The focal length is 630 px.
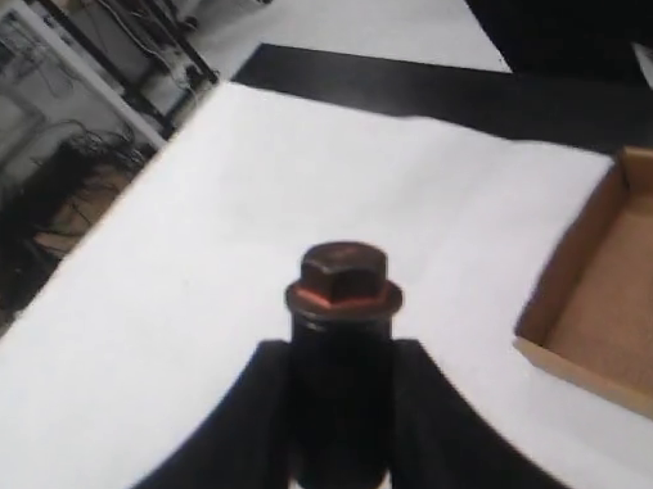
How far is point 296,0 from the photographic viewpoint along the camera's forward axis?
2298mm

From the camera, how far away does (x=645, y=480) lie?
1.106ft

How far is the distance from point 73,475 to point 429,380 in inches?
20.76

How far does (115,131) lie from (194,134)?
1.672m

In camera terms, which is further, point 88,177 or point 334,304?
point 88,177

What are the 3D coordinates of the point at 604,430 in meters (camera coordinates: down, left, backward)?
(0.105, -0.157, -0.360)

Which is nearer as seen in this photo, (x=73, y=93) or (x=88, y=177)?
(x=88, y=177)

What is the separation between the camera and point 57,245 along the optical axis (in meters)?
1.853

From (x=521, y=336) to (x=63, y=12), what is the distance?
6.433ft

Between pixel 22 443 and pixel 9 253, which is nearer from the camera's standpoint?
pixel 22 443

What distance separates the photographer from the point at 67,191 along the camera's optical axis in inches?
75.51

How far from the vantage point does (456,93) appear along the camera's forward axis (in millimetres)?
575

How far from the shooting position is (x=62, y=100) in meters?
2.752

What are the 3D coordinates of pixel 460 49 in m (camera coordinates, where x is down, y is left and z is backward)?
(-0.542, -0.373, -1.716)

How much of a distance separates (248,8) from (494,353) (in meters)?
2.296

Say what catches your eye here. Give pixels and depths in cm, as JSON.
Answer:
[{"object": "cardboard box", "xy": [575, 272], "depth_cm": 40.3}, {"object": "sleeve", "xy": [337, 417], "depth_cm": 10.6}]

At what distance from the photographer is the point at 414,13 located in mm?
1914

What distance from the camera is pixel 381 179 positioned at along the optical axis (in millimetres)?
555
